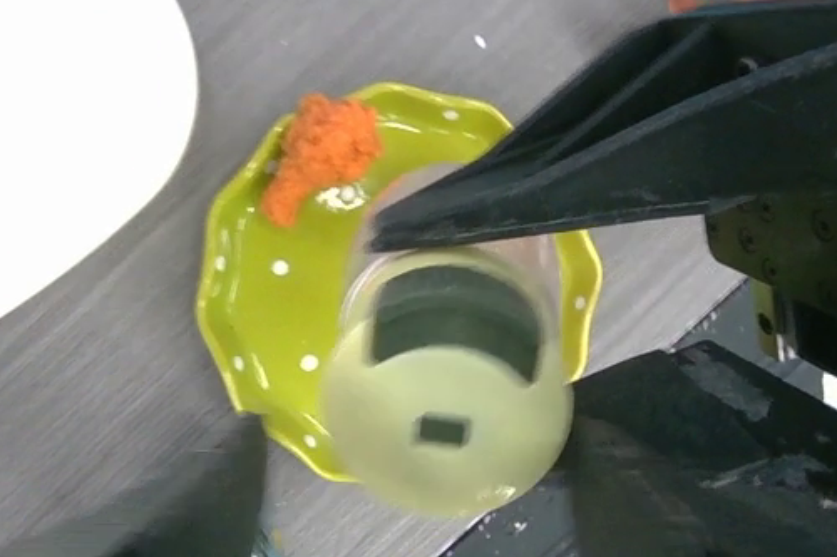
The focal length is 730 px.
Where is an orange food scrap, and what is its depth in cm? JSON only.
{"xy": [318, 151], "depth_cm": 31.1}
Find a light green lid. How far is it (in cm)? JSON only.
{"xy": [452, 377], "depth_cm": 12.9}
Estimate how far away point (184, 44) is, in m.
0.267
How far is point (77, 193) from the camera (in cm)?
33.8
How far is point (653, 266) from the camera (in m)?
0.395
